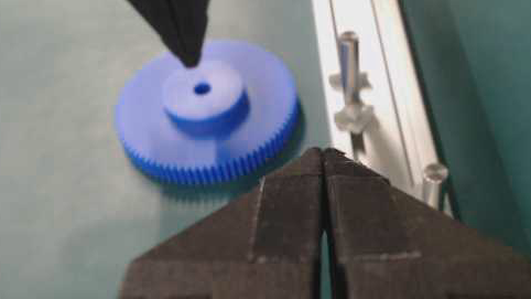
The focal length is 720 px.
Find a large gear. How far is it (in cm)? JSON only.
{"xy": [204, 124], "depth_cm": 46.1}
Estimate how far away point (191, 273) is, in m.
0.09
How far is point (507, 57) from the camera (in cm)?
51.4
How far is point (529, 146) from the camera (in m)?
0.46
